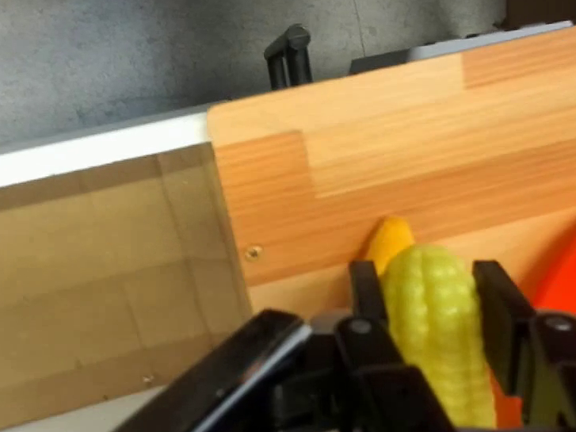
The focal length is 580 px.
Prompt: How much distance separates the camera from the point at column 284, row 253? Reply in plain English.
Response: Looks like 10.0 in.

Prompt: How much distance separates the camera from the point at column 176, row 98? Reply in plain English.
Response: Looks like 33.0 in.

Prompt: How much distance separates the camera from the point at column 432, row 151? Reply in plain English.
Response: Looks like 9.8 in.

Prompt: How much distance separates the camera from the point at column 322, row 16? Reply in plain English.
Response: Looks like 32.1 in.

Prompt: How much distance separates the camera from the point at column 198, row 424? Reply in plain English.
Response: Looks like 3.7 in.

